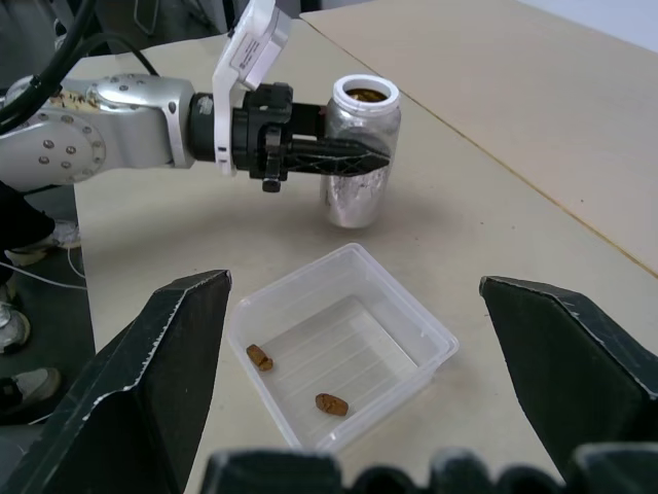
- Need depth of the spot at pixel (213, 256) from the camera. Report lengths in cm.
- 32.3 centimeters, roughly.
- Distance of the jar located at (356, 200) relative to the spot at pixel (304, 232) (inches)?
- Best guess: 2.2 inches.
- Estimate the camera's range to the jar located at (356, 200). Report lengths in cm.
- 30.7 centimeters, roughly.
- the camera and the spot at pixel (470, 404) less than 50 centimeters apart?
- Yes.
